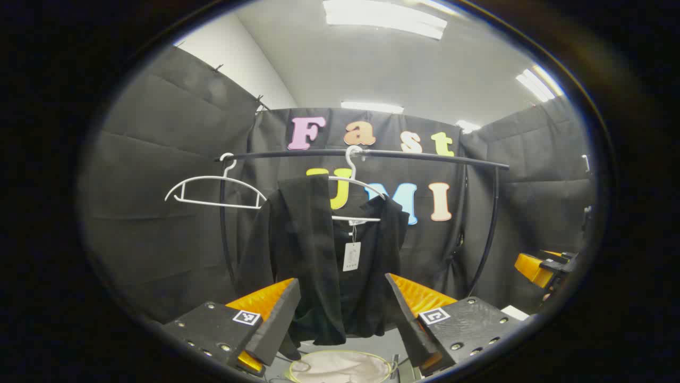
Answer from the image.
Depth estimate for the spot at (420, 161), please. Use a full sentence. From the viewpoint of this photo, the spot at (420, 161) is 993 millimeters away.
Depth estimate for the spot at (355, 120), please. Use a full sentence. From the viewpoint of this photo, the spot at (355, 120) is 1240 millimeters away.
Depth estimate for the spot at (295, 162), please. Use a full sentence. From the viewpoint of this photo, the spot at (295, 162) is 1221 millimeters away.
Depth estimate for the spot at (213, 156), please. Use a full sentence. From the viewpoint of this photo, the spot at (213, 156) is 935 millimeters away.
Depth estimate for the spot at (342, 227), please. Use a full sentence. From the viewpoint of this photo, the spot at (342, 227) is 439 millimeters away.
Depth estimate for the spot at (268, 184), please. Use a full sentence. From the viewpoint of this photo, the spot at (268, 184) is 1194 millimeters away.
